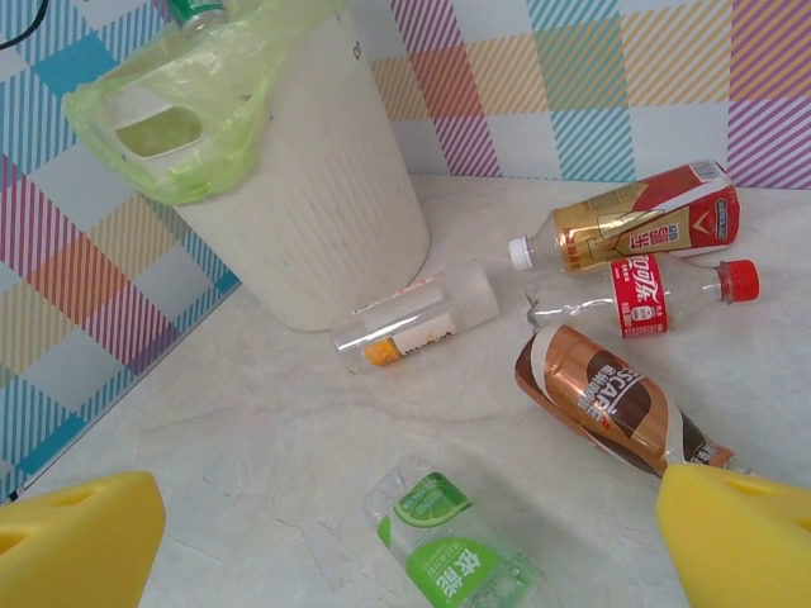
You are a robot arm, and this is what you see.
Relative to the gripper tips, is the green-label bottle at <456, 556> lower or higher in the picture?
The green-label bottle at <456, 556> is lower in the picture.
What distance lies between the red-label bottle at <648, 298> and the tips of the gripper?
The gap between the jaw tips and the red-label bottle at <648, 298> is about 317 mm.
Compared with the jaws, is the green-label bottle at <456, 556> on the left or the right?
Relative to the gripper, the green-label bottle at <456, 556> is on the right.
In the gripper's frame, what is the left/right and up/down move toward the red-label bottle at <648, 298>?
In the gripper frame, pointing the fingers straight at the red-label bottle at <648, 298> calls for a shift of 175 mm to the right and 79 mm down.
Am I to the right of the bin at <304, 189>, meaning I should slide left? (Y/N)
Y
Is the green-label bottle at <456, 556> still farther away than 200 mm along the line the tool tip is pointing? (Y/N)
N
